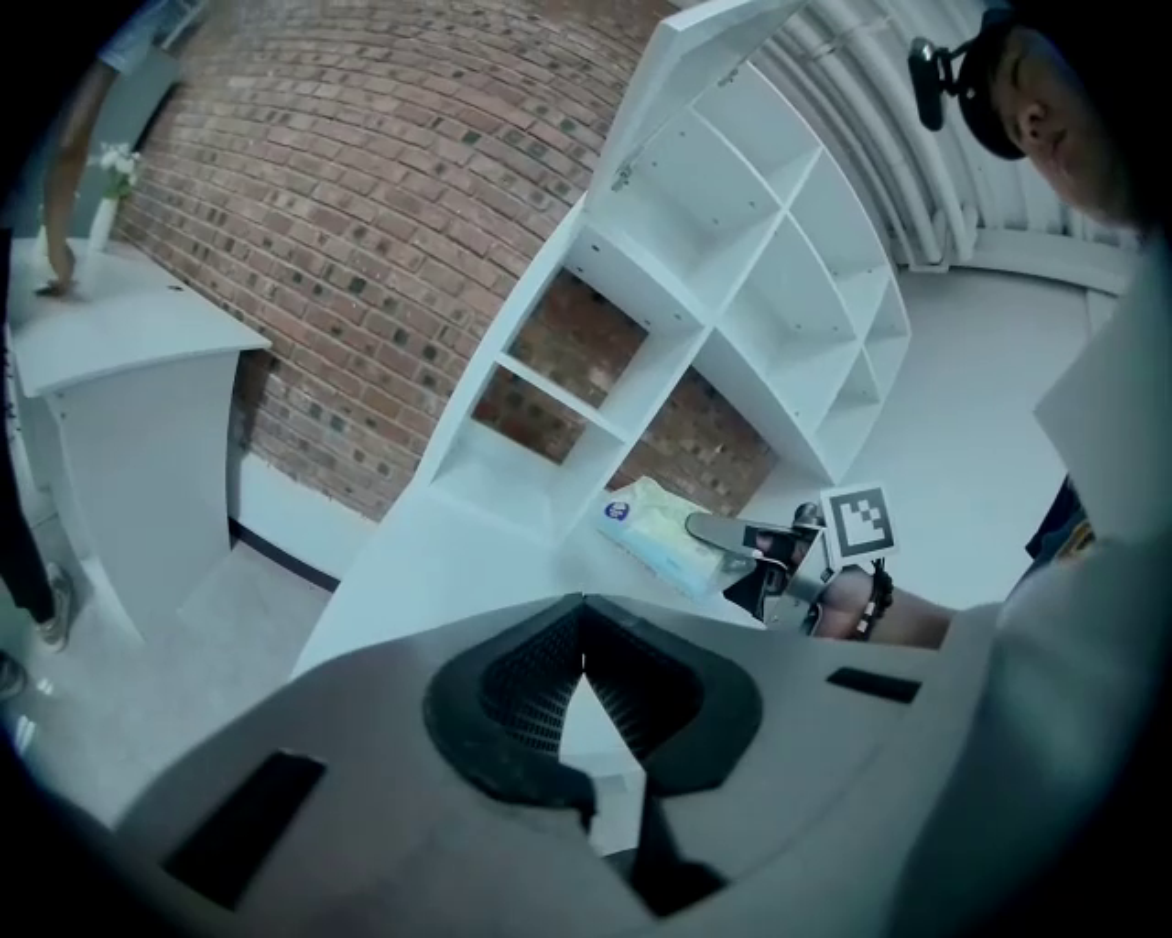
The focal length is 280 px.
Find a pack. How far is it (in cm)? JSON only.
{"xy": [656, 535], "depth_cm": 26.3}
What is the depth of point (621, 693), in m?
0.08
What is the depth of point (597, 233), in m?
0.34
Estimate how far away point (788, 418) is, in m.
0.58
